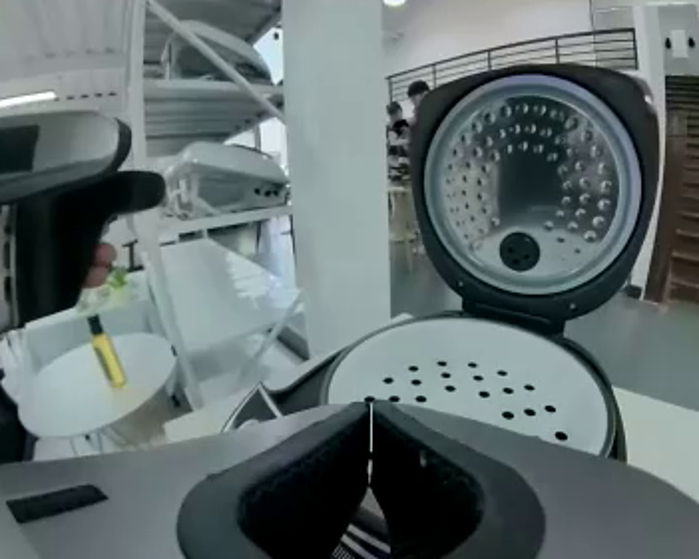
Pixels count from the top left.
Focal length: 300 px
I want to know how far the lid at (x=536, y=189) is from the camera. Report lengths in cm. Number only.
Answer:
26.9
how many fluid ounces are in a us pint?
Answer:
there are 16 us fluid ounces in a us pint.
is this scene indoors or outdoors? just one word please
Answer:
indoors
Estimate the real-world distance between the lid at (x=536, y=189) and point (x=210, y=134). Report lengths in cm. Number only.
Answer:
174.1
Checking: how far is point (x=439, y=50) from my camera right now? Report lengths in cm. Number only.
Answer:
566.9
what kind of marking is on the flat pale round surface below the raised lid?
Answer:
it has a scatter of small dark dots that look like holes.
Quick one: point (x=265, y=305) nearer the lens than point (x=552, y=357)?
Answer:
nope
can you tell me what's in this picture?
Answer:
a gripper's view of a rice-cooker-like appliance with its lid open, in a bright room with white shelves, a small round table and a railing in the back.
